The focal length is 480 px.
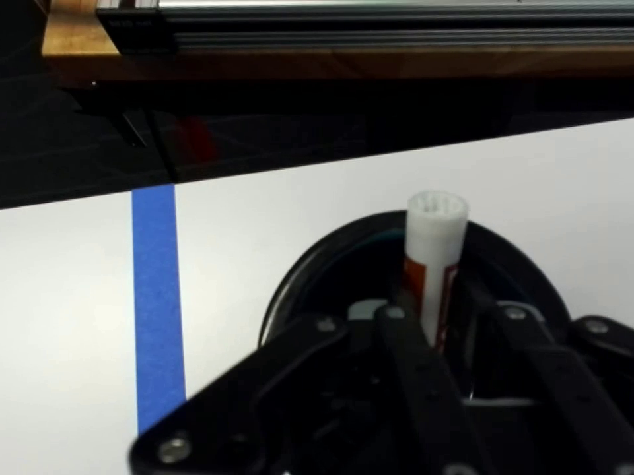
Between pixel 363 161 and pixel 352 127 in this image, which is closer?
pixel 363 161

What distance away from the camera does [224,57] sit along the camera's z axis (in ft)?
1.069

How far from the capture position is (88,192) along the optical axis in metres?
1.119

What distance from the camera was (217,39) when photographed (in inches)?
12.25

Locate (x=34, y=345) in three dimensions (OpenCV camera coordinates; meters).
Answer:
(-0.144, 0.055, 0.253)

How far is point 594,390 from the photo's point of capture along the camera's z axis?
0.292 feet

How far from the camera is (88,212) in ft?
0.895

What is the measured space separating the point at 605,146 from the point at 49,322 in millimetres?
318

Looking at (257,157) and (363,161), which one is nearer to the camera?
(363,161)

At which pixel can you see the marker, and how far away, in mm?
(434, 267), 149 mm

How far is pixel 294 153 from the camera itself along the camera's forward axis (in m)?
1.101

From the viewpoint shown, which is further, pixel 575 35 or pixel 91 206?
pixel 575 35

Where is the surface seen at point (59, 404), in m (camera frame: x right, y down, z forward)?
(-0.126, 0.082, 0.243)

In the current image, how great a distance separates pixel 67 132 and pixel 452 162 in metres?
1.129

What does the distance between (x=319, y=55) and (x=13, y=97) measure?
45.84 inches

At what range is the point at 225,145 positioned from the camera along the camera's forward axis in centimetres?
110.9

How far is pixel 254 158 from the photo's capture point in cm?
109.8

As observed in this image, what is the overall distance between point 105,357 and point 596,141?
0.291 metres
